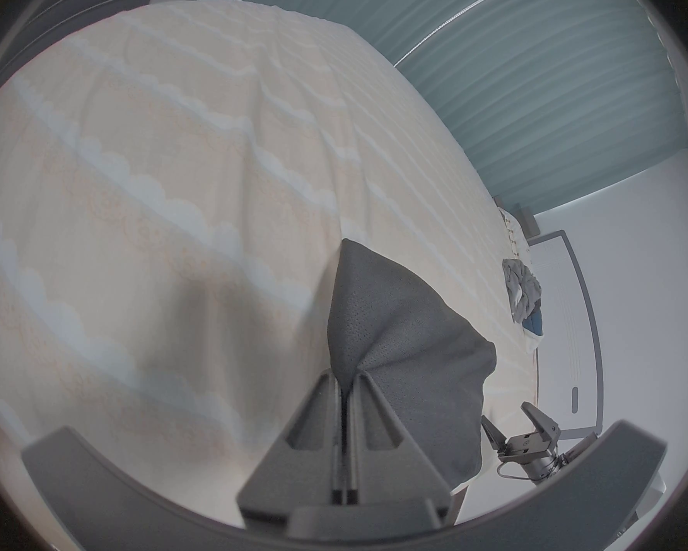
Query: From where this photo was taken, how far away is the spot at 300,343?
Result: Approx. 11.1 cm.
Query: From where this photo was taken, how far away is the spot at 360,88?
Result: Approx. 27.4 cm.
Query: From where this photo was taken, how far away is the spot at 291,247?
Result: Approx. 12.2 cm.
Query: From where this photo was taken, how far away is the spot at 207,197?
Result: Approx. 9.4 cm.
